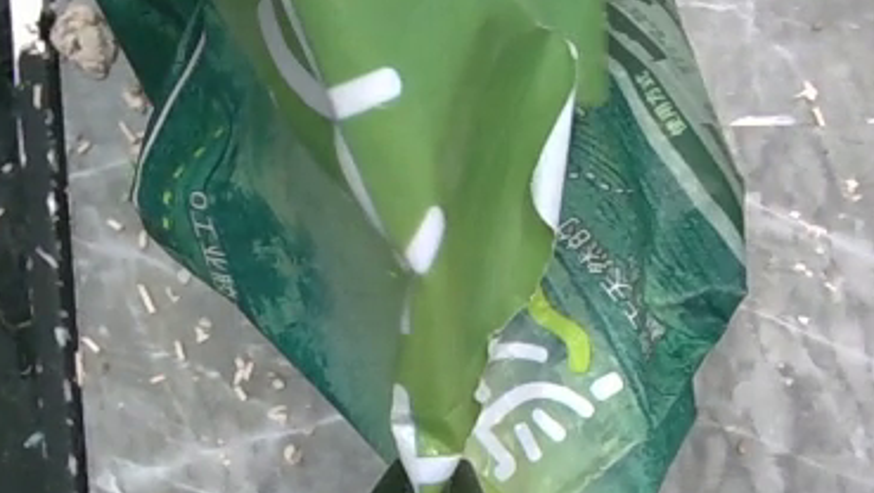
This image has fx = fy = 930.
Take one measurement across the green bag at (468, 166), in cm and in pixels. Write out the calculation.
True size ≈ 10.1 cm
Edge pixels: (181, 262), (703, 88)
Size in pixels = √((703 - 181)² + (262 - 88)²) = 550 px
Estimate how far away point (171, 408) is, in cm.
27.6
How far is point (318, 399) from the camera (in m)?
0.28
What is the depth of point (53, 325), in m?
0.27
